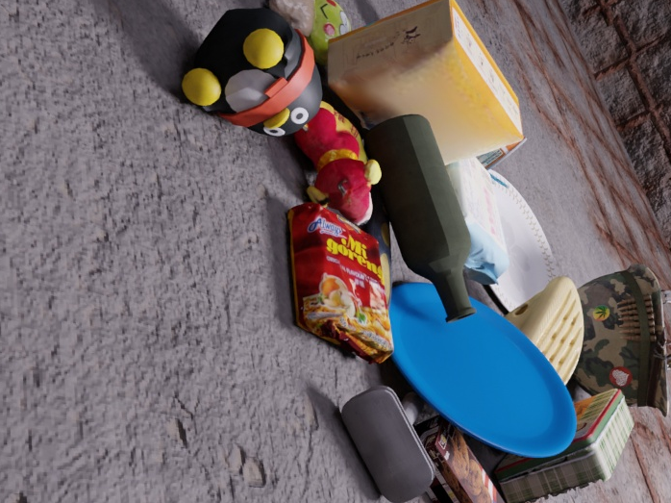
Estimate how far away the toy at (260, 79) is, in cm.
73.2
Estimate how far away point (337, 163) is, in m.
0.795
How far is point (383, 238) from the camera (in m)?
0.882
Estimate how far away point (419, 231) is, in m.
0.844
